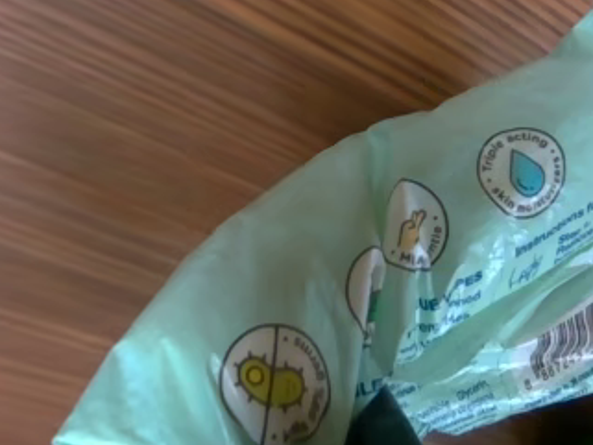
Input: For this image, determine the depth of the point at column 218, row 24. Tell me briefly.
Output: Estimated at 12.5 cm.
Input: Please report the distance between the lens and the point at column 43, row 48. Answer in a sentence.
Output: It's roughly 12.0 cm from the lens.
Input: how far away is the point at column 248, row 333 from the camera in this shot
Tell me briefly.
Output: Around 7.4 cm.
Input: Along the viewing direction, how far away is the point at column 542, row 432? Tell me briefly.
Output: About 18.8 cm from the camera.
Input: Could you figure out which of the point at column 427, row 248 and the point at column 274, row 150 is farther away? Answer in a sentence.
Output: That's the point at column 274, row 150.
Input: the depth at the point at column 32, row 246? Tell me briefly.
Output: Estimated at 13.5 cm.
Input: Between the point at column 43, row 48 and the point at column 274, row 150, how far is it? Answer in a sentence.
Output: The distance is about 5.3 cm.
